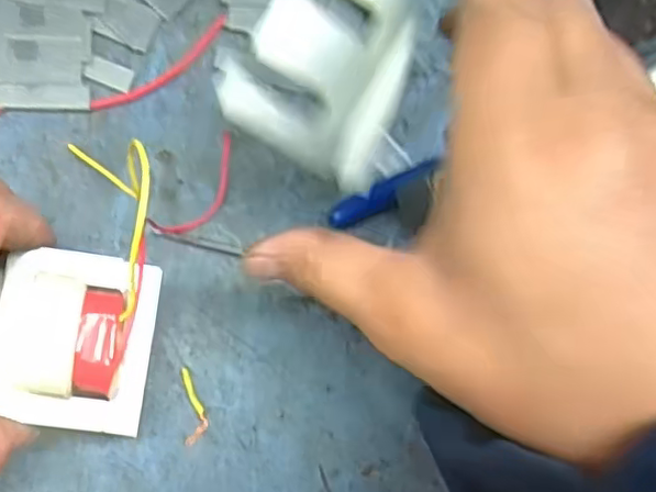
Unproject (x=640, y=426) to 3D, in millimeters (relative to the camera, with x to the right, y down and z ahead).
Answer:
(73, 45, 180)

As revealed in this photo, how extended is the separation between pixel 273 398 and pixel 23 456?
0.112m

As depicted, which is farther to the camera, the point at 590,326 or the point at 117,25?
the point at 117,25

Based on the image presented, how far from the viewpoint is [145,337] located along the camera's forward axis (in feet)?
0.819

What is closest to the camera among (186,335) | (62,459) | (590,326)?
(590,326)

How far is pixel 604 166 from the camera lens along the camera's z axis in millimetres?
189

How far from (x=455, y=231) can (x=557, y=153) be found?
0.031 metres

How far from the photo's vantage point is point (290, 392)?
298 mm

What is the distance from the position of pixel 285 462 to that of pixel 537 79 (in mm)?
181

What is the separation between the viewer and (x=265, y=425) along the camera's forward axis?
0.291 meters

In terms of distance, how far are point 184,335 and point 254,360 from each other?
0.034 metres

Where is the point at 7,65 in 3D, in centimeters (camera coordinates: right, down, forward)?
(-14.4, -8.2, 28.4)

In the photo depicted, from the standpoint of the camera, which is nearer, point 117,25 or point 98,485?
point 98,485

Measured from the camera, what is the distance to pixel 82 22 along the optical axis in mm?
300

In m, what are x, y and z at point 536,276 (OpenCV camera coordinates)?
(0.051, 0.009, 0.189)

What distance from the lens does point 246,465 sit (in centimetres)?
28.3

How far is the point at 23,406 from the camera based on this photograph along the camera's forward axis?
0.228 meters

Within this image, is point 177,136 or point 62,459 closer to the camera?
point 62,459

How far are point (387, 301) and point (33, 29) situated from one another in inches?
8.16

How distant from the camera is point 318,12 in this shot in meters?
0.249

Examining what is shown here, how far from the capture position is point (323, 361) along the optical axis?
30.5 cm

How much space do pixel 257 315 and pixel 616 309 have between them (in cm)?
15.4

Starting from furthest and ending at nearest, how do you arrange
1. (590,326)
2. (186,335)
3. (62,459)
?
(186,335), (62,459), (590,326)
